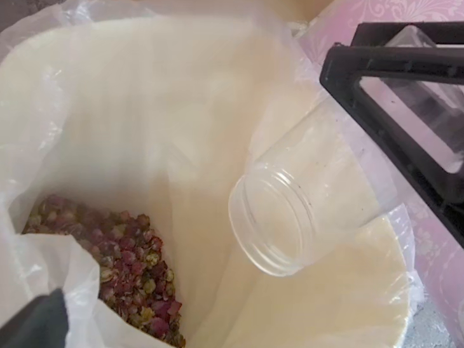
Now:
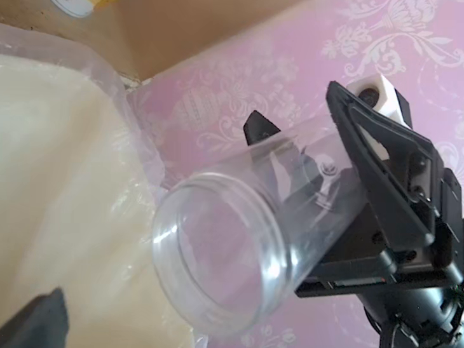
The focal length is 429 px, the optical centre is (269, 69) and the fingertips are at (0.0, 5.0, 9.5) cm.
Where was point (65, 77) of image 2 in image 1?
[234, 26]
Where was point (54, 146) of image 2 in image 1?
[242, 89]
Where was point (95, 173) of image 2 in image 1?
[281, 108]
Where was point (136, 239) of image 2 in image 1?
[328, 162]
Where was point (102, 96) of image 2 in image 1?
[269, 39]
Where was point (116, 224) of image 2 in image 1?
[308, 151]
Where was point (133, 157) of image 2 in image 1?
[309, 88]
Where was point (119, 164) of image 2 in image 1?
[298, 96]
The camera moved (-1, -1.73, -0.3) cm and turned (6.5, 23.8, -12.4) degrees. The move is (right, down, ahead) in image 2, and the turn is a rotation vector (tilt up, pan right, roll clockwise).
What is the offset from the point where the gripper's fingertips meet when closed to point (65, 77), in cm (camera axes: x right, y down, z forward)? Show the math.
In image 1: (234, 26)
Lens distortion: small, but non-square pixels can throw off triangulation
Depth by eye ≈ 25.2 cm
Right of the camera = (x − centre x) × depth ÷ focal length = (65 − 269) × 25.2 ÷ 429 = -12.0 cm
Down from the camera = (y − centre y) × depth ÷ focal length = (77 − 69) × 25.2 ÷ 429 = 0.5 cm
From the fingertips = (right, down, depth) − fingertips = (-12.0, 0.5, 25.2) − (0.0, 5.0, 9.5) = (-12.0, -4.5, 15.7) cm
Would closing now pinch that exact spot? no
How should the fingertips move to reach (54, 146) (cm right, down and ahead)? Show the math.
In image 1: (242, 89)
Lens distortion: small, but non-square pixels can throw off triangulation
Depth by eye ≈ 27.7 cm
Right of the camera ≈ -13.9 cm
Down from the camera ≈ 4.7 cm
From the fingertips = (right, down, depth) − fingertips = (-13.9, 4.7, 27.7) − (0.0, 5.0, 9.5) = (-13.9, -0.3, 18.2) cm
Would closing now pinch that exact spot? no
